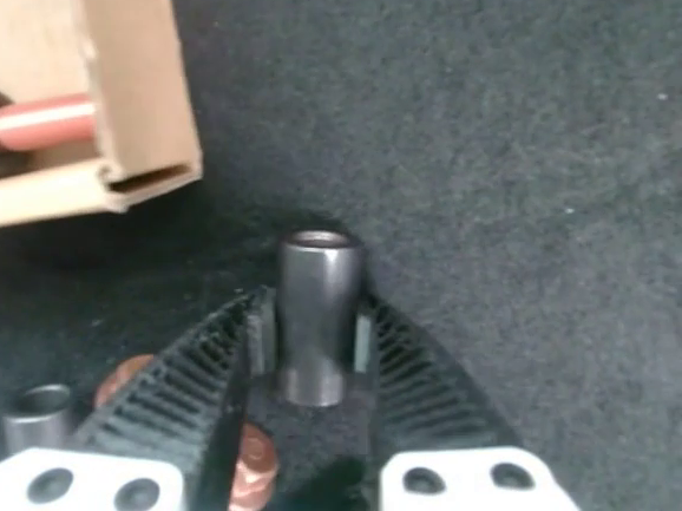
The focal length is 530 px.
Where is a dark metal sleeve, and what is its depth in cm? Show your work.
Position in the image: (321, 262)
Edges: (310, 405), (323, 231)
Size in the image = sqrt((323 - 310)^2 + (405 - 231)^2) = 174 px
True size ≈ 3.9 cm
Depth = focal length * true size / size in the image = 530 * 3.9 / 174 = 11.9 cm
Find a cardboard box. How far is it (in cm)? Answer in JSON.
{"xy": [33, 21], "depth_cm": 12.6}
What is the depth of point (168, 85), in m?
0.112
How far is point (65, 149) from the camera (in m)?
0.130
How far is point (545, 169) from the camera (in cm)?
11.3
